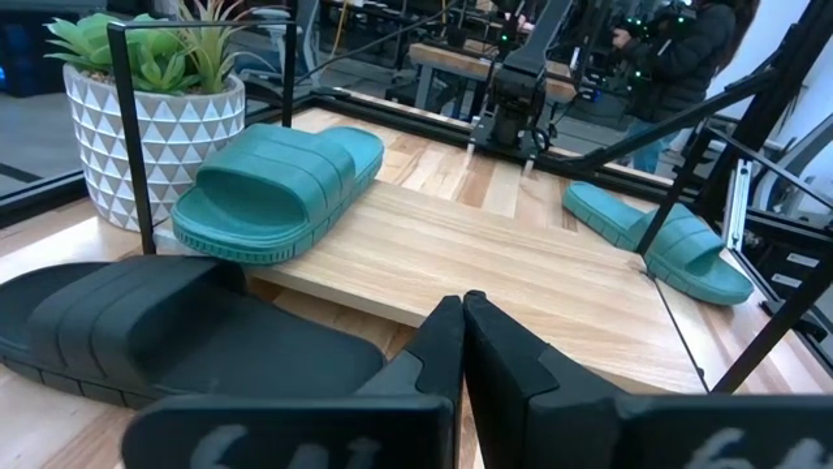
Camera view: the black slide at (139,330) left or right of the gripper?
Hmm, left.
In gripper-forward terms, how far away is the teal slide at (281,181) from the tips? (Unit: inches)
Looks like 7.7 inches.
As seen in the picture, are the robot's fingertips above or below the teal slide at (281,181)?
In the picture, the robot's fingertips are below the teal slide at (281,181).
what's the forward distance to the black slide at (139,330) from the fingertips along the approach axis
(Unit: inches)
3.4 inches ahead.
